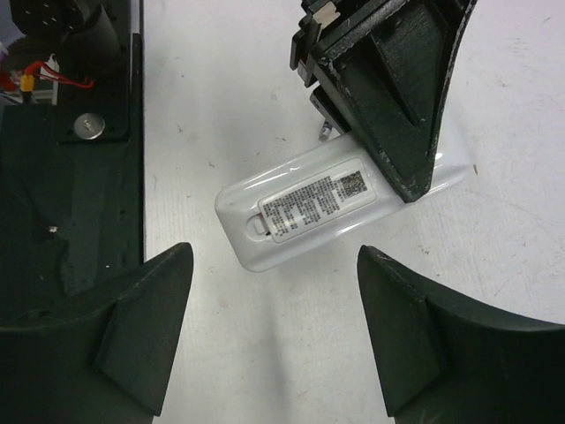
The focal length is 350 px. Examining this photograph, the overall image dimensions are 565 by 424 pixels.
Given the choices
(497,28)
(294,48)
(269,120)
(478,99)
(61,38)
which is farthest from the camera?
(497,28)

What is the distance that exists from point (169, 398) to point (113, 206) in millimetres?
179

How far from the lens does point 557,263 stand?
345 mm

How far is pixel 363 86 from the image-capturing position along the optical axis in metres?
0.153

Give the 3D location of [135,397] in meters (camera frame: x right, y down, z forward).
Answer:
(-0.039, 0.050, 0.093)

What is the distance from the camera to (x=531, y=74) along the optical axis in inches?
16.40

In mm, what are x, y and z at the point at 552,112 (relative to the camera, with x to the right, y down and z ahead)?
(317, -115, 402)

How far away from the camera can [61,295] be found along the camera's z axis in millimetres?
299

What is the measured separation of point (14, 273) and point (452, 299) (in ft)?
1.153

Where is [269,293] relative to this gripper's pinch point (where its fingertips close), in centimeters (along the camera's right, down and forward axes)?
(-0.7, 5.6, 16.6)

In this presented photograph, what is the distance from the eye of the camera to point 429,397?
0.265 feet

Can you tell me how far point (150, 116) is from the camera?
1.186 ft

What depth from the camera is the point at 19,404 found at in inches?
2.20

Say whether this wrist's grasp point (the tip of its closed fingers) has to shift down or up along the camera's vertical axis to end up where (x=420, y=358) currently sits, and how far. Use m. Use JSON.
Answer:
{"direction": "down", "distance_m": 0.018}

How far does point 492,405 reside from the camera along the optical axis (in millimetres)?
62

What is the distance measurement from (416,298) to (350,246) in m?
0.248

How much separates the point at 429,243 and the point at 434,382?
0.941 feet

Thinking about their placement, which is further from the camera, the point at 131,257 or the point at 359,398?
the point at 131,257

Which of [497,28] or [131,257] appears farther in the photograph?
[497,28]

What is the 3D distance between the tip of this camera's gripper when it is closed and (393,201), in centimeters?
6.9

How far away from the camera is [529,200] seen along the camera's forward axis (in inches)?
14.37

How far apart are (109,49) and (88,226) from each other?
174 mm

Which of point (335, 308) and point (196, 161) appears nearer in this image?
point (335, 308)

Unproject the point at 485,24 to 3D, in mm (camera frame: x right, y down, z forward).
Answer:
(259, -236, 436)

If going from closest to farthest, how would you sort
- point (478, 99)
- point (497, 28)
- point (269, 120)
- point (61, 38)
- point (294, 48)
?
1. point (294, 48)
2. point (61, 38)
3. point (269, 120)
4. point (478, 99)
5. point (497, 28)

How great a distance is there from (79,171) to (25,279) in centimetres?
10.8

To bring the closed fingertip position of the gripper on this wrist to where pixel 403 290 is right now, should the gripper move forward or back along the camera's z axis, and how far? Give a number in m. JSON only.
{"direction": "back", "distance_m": 0.053}
